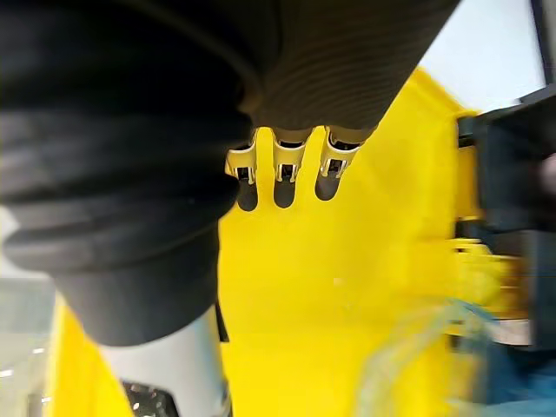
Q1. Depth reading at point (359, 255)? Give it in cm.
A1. roughly 23.6 cm

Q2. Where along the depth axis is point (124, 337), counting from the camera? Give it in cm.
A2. roughly 5.6 cm

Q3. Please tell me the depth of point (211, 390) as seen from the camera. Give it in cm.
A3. roughly 6.9 cm

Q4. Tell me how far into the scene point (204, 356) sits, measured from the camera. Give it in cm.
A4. roughly 6.6 cm

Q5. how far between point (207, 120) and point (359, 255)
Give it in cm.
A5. roughly 21.5 cm

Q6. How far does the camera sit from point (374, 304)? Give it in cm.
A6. roughly 23.9 cm

